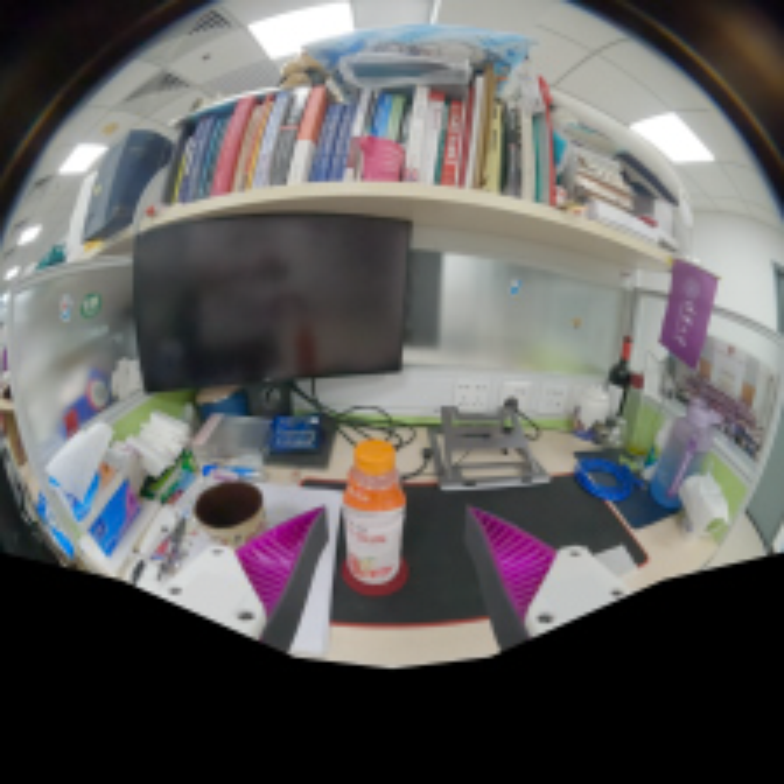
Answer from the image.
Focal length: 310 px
**Question:** Suppose the frame were flipped horizontally; would the orange bottle at (372, 502) then be leftward of the dark bottle at (617, 379)?
**Answer:** no

**Question:** If the camera pans right, does the dark monitor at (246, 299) leave the frame later or earlier than whatever is at the centre right now?
**Answer:** earlier

**Question:** First claim: the orange bottle at (372, 502) is not nearer the camera than the dark monitor. Second claim: the dark monitor is not nearer the camera than the orange bottle at (372, 502). Which is accurate, the first claim or the second claim?
**Answer:** the second claim

**Question:** Measuring how far the dark bottle at (617, 379) is from the orange bottle at (372, 502), with the tape's end hooked on the orange bottle at (372, 502), which way does the tape run across the photo: right or left?
**Answer:** right

**Question:** Under the convention that brightness falls off with distance from the lens in a depth image, which object shows up more brightly, the orange bottle at (372, 502) or the dark bottle at (617, 379)?
**Answer:** the orange bottle

**Question:** Within the frame, could more equal-width items be lined up side by side to the left of the dark monitor than to its right?
**Answer:** no

